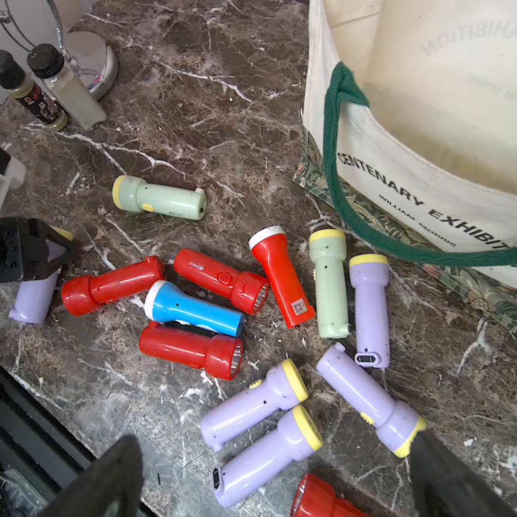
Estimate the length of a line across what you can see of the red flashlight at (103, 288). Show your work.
Actual size ≈ 12.7 cm
Opposite edges: (63, 302), (164, 268)
Size in the image = sqrt((164 - 63)^2 + (302 - 268)^2) = 107 px
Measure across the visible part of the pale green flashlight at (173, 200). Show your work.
Actual size ≈ 12.6 cm
Opposite edges: (112, 190), (206, 206)
Size in the image = sqrt((206 - 112)^2 + (206 - 190)^2) = 95 px
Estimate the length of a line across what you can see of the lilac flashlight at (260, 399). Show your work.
Actual size ≈ 12.1 cm
Opposite edges: (202, 434), (300, 377)
Size in the image = sqrt((300 - 202)^2 + (434 - 377)^2) = 113 px
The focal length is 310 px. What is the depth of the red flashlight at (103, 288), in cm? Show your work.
Distance = focal length * actual size / size in the image = 310 * 12.7 / 107 = 36.8 cm
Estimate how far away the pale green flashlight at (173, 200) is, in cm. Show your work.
Distance = focal length * actual size / size in the image = 310 * 12.6 / 95 = 41.1 cm
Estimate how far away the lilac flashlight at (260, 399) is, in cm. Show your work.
Distance = focal length * actual size / size in the image = 310 * 12.1 / 113 = 33.2 cm
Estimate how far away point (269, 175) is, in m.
0.45
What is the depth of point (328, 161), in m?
0.26
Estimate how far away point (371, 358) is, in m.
0.34
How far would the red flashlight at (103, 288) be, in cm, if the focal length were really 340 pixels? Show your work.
Distance = focal length * actual size / size in the image = 340 * 12.7 / 107 = 40.4 cm
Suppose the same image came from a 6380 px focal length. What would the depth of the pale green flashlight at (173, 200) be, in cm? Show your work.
Distance = focal length * actual size / size in the image = 6380 * 12.6 / 95 = 846.2 cm
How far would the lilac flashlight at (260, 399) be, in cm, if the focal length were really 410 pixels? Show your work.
Distance = focal length * actual size / size in the image = 410 * 12.1 / 113 = 43.9 cm
